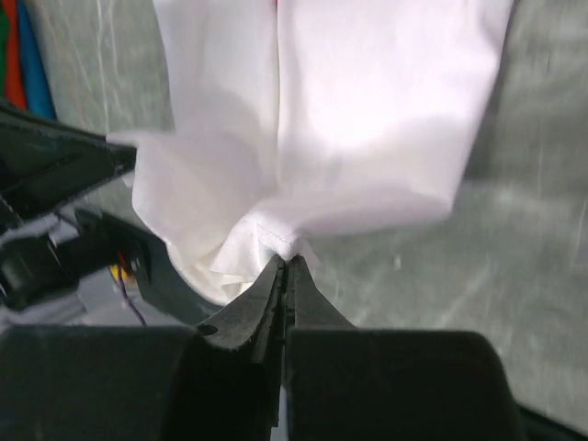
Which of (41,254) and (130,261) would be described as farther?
(130,261)

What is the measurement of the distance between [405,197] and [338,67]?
0.282ft

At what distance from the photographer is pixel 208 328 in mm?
75

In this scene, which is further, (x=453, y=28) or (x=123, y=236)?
(x=123, y=236)

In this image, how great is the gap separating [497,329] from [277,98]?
0.201 meters

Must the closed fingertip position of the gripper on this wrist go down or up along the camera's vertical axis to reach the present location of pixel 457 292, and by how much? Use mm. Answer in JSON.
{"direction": "down", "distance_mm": 27}

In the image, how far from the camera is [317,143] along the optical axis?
0.234 m

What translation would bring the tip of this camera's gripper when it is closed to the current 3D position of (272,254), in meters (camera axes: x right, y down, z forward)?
(-0.007, -0.003, 0.004)

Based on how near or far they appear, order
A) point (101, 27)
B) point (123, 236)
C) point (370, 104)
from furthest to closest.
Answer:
point (123, 236), point (101, 27), point (370, 104)

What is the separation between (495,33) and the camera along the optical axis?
15.7cm

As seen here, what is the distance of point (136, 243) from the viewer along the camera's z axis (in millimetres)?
477

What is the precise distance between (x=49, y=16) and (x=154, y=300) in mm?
376

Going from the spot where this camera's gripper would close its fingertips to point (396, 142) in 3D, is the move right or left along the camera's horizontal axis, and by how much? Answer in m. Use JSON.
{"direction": "right", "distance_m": 0.058}

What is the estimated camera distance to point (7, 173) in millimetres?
217

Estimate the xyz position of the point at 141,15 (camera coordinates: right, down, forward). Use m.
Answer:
(-0.138, -0.176, 0.308)

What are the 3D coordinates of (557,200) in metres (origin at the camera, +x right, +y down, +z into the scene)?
(0.123, -0.009, 0.171)

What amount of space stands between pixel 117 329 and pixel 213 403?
1.7 cm

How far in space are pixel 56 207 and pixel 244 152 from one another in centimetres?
12.9

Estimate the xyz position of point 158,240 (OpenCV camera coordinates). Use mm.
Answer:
(-176, 26, 442)

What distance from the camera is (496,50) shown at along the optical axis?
15.9cm

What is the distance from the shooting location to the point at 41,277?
429 millimetres

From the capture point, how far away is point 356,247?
0.258 m

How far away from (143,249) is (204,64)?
286mm

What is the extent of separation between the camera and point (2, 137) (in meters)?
0.211

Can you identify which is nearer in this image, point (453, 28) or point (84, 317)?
point (453, 28)

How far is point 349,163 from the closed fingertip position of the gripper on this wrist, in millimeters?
96

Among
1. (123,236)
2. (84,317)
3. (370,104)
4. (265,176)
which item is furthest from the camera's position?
(84,317)
